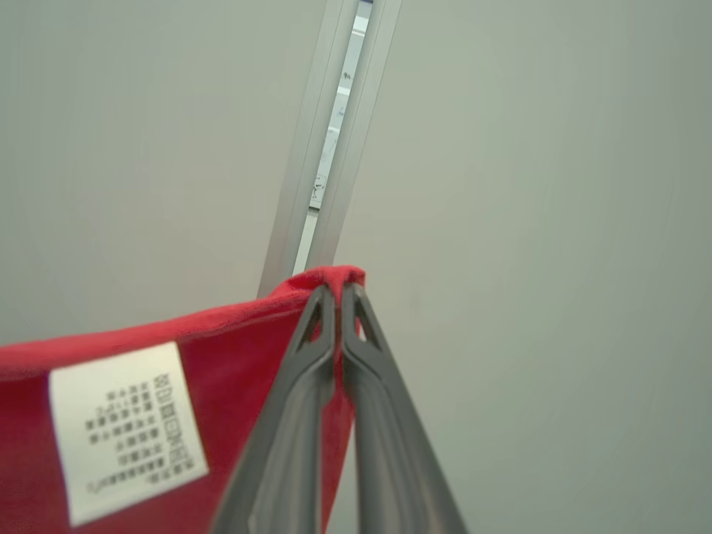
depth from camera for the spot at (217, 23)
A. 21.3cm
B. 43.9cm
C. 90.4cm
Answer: B.
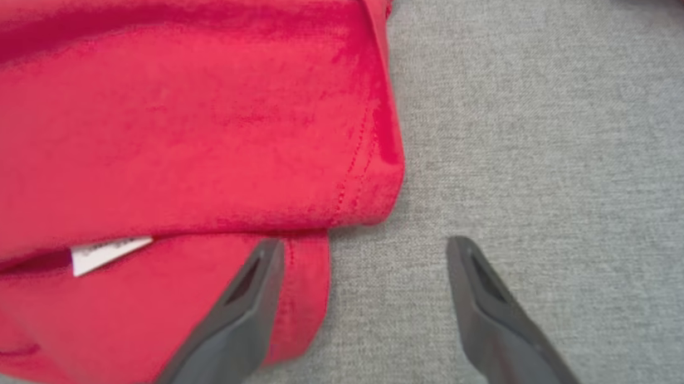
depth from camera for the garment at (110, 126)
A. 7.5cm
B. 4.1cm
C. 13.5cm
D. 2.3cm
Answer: C.
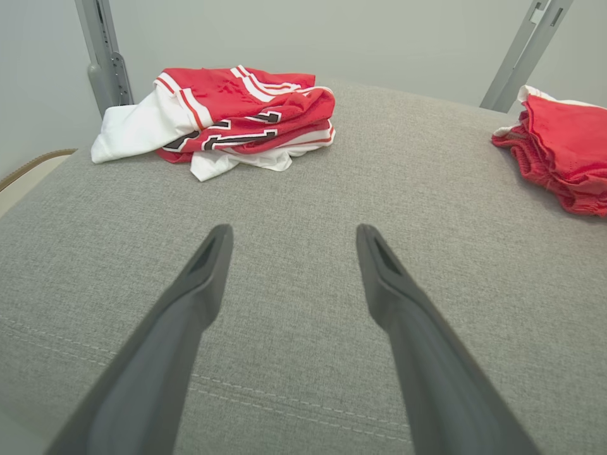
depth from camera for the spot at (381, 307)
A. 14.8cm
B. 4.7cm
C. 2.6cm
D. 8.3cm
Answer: D.
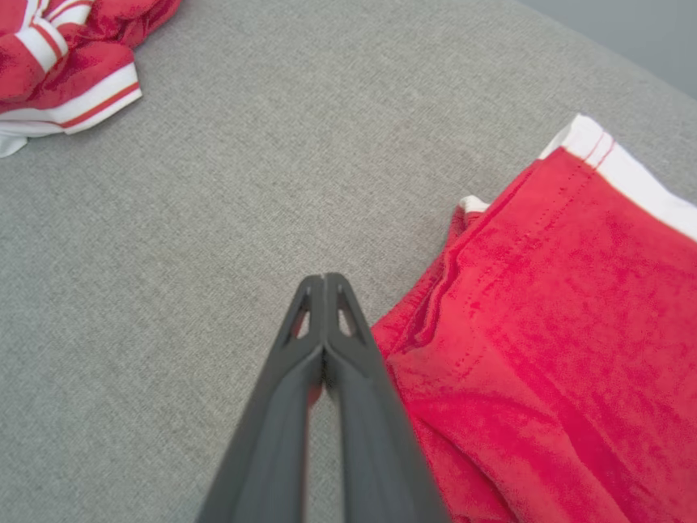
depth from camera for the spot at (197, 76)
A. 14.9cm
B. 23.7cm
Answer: B.
